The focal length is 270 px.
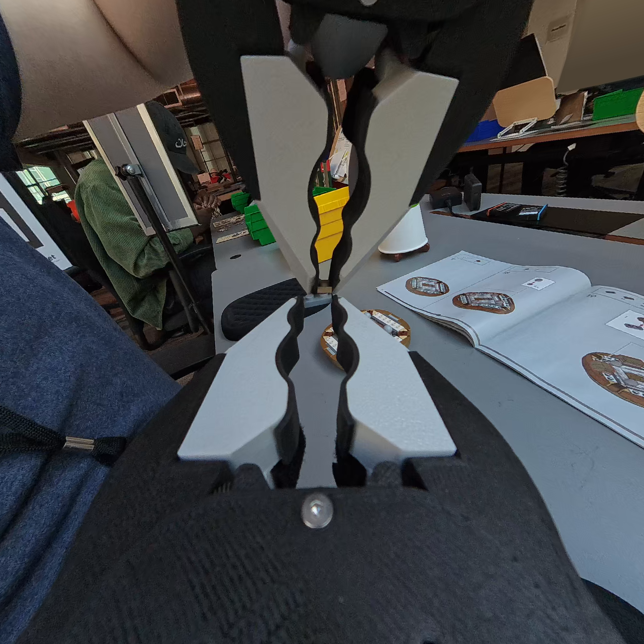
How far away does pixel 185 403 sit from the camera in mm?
76

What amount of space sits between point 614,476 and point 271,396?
22.6 cm

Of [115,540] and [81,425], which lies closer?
[115,540]

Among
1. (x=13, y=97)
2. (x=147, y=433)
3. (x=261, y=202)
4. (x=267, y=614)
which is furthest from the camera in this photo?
(x=13, y=97)

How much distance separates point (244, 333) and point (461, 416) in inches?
14.15

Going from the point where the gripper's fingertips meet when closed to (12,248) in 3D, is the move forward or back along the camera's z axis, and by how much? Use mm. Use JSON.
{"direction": "forward", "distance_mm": 48}

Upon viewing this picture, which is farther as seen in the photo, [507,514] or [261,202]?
[261,202]

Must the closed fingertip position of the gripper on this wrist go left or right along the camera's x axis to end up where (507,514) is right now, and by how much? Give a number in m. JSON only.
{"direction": "right", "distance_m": 0.038}

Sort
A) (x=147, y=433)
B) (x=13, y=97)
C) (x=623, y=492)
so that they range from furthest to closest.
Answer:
(x=13, y=97), (x=623, y=492), (x=147, y=433)

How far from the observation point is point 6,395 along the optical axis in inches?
6.10

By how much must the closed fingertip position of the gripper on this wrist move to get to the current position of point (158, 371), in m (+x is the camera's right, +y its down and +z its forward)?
(-0.172, 0.065, 0.134)

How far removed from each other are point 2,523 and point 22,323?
117 mm

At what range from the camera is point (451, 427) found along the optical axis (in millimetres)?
69

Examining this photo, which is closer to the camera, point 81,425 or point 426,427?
point 426,427

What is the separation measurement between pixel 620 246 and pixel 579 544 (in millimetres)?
418

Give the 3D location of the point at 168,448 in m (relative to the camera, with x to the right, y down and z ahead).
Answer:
(-0.037, 0.030, 0.065)

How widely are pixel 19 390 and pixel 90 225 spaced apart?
100.5 centimetres

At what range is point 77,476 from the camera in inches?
6.40

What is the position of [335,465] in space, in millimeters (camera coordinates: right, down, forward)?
(11, 113, 213)

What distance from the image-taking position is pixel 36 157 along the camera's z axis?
4.81 metres

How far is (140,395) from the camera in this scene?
0.24 m

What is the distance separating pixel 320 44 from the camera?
0.09 meters

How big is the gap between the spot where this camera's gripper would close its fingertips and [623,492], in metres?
0.21

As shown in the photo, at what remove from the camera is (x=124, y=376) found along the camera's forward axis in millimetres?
234

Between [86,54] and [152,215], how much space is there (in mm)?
556

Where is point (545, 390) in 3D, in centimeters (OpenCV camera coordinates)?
(18.6, 5.7, 22.4)

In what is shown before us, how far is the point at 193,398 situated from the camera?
78 millimetres
